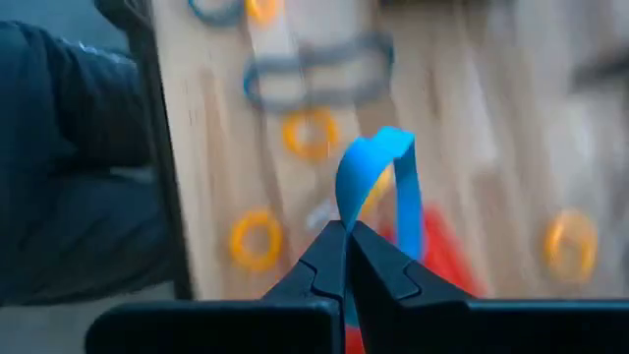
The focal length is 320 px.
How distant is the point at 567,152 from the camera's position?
1.057 feet

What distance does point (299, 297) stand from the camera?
58 mm

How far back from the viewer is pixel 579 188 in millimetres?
319

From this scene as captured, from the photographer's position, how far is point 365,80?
1.052ft

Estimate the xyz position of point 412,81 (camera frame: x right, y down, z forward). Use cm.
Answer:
(9.3, -9.7, 32.3)

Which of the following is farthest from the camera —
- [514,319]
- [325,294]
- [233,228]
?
[233,228]

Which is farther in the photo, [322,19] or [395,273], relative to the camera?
[322,19]

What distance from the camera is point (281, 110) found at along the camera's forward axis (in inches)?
12.37

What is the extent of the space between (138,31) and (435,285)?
0.36 metres

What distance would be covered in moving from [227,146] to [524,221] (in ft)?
0.99

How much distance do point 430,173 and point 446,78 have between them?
10.0cm

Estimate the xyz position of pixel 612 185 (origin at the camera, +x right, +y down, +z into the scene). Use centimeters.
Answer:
(29.7, 0.9, 32.0)

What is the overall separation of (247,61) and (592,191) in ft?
1.22

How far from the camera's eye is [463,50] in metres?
0.33

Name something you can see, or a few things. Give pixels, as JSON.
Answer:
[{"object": "blue rubber band", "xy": [378, 177]}]

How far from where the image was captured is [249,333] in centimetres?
3.6

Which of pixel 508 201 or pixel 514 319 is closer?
pixel 514 319

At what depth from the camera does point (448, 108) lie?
32.1 cm
